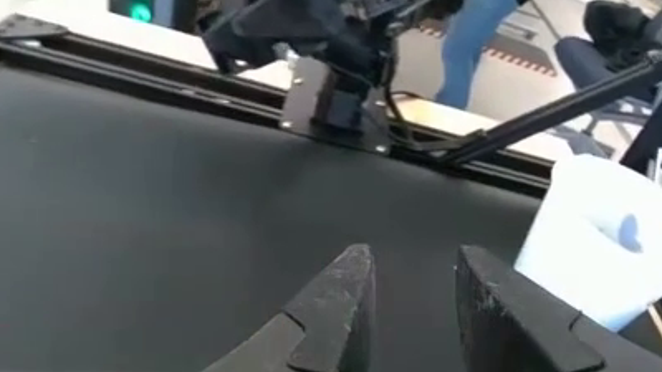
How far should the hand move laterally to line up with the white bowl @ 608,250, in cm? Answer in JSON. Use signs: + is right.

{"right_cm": 18.0}

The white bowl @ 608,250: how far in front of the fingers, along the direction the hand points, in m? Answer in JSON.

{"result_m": 0.290}

